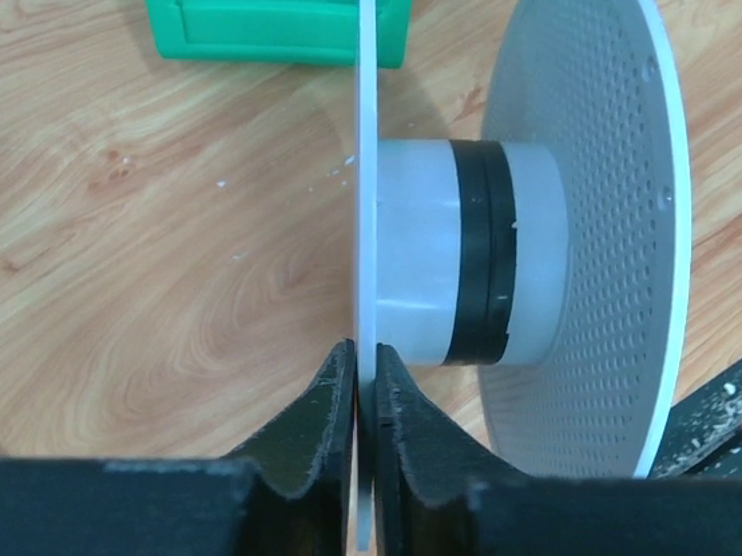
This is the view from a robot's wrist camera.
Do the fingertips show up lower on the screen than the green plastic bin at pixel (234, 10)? Yes.
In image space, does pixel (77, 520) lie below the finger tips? Yes.
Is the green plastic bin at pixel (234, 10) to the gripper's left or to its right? I'd say left.
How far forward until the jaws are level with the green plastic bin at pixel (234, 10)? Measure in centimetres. Something like 18.5 cm.
